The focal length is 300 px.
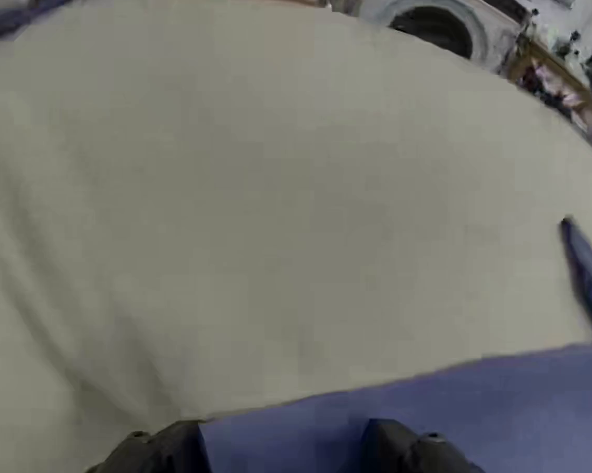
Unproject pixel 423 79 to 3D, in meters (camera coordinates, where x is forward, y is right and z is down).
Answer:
(0.315, 0.152, -0.196)

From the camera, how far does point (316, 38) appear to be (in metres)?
0.30

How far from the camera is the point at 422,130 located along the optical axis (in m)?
0.23

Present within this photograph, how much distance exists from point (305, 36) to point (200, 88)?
188mm

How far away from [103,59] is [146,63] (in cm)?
4.8

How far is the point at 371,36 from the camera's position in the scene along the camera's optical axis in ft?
1.23

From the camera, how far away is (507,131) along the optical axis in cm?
31.1

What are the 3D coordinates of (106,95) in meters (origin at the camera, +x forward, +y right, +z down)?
(0.171, -0.130, -0.107)

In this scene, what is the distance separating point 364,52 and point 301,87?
0.16m

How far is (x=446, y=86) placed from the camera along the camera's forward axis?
1.078ft

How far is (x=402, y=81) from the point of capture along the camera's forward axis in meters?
0.29

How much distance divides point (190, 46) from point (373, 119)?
0.576 feet

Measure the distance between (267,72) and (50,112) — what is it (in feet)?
0.54

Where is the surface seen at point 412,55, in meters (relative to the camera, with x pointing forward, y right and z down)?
(0.368, 0.167, -0.269)

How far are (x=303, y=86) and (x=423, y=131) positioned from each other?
0.10 metres

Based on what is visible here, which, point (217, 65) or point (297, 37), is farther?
point (297, 37)

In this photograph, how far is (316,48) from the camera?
283mm

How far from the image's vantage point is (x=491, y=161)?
24.1cm

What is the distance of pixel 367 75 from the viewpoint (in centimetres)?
26.7
